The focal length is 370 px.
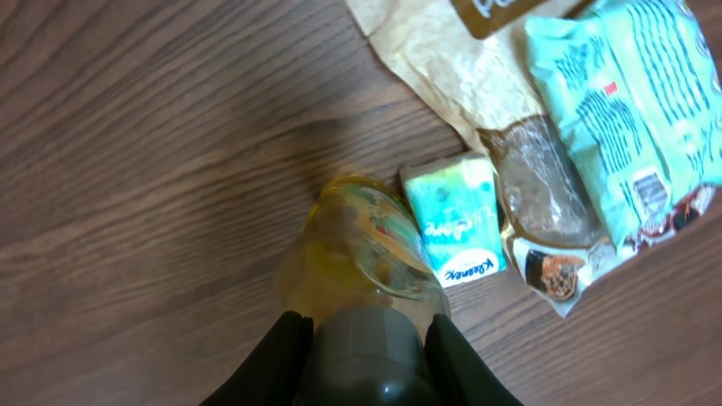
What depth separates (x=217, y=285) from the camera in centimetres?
23.5

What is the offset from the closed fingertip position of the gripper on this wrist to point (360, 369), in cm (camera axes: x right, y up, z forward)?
(0.1, 0.3, -2.7)

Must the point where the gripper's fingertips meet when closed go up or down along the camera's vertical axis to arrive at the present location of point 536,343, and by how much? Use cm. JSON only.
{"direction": "down", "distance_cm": 7.0}

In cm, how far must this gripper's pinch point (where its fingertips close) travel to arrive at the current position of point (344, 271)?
2.0

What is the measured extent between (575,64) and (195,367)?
28.8 centimetres

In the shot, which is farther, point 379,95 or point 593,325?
point 593,325

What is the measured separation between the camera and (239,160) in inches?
8.48

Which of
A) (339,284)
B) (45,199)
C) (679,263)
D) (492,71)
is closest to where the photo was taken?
(339,284)

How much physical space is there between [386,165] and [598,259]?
0.461 ft

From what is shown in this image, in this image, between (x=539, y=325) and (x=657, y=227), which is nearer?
(x=657, y=227)

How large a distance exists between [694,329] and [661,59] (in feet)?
0.753

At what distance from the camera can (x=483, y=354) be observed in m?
0.268

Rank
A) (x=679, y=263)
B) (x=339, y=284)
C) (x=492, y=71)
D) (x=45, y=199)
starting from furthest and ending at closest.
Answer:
(x=679, y=263) → (x=45, y=199) → (x=492, y=71) → (x=339, y=284)

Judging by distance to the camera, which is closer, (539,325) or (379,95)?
(379,95)

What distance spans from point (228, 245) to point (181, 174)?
0.051 m

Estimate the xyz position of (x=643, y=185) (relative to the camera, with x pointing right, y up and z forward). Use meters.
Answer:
(0.138, 0.009, 0.178)

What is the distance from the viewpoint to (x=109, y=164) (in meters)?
0.209

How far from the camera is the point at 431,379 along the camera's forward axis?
3.15 inches

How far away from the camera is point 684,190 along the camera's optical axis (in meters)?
0.181

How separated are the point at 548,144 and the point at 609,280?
0.136 meters

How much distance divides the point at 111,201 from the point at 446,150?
0.664 ft

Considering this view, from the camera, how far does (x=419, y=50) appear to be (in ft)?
0.616

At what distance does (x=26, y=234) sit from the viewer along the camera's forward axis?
215mm

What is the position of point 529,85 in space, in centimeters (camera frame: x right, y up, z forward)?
(8.4, 5.9, 18.2)

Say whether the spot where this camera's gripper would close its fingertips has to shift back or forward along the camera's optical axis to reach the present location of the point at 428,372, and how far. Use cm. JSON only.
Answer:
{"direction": "back", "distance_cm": 1.7}

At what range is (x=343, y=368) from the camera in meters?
0.069

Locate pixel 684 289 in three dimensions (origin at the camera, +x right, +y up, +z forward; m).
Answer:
(0.238, -0.063, 0.268)
